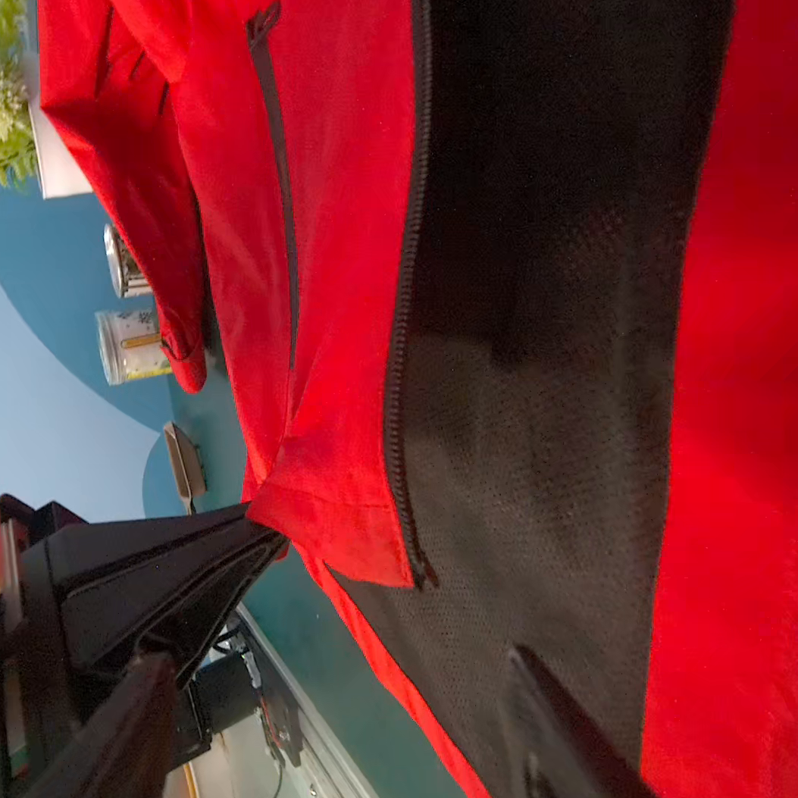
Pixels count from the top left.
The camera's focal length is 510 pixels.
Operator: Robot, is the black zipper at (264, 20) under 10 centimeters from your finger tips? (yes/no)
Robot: No
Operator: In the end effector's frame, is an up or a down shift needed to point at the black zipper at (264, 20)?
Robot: Up
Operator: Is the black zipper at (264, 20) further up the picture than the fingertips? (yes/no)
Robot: Yes
